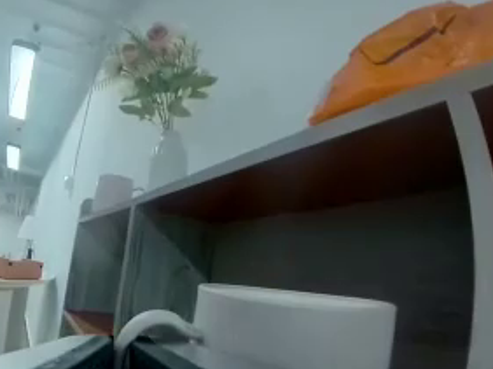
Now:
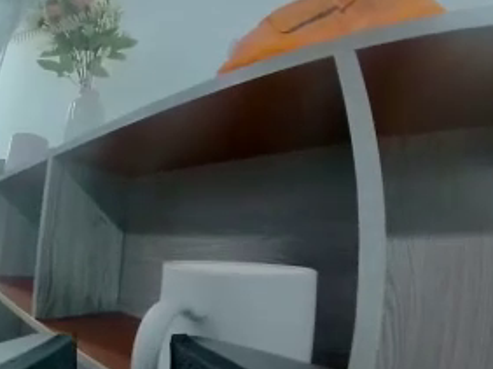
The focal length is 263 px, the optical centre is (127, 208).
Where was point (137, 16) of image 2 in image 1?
[217, 50]
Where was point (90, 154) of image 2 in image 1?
[173, 203]
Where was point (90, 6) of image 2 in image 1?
[166, 48]
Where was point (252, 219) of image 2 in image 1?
[351, 278]
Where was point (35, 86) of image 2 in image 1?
[119, 129]
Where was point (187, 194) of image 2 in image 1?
[278, 245]
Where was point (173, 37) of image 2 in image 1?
[255, 71]
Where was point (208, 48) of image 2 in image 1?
[294, 80]
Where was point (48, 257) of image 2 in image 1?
[128, 306]
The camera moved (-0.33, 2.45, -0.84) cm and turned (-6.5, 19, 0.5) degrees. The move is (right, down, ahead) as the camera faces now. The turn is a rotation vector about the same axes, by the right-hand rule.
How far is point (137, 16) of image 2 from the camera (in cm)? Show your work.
Match in image 1: (217, 50)
Lens distortion: too large to triangulate
Depth ~ 46.3 cm
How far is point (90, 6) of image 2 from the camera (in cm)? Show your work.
Match in image 1: (166, 48)
Lens distortion: too large to triangulate
Depth ~ 33.0 cm
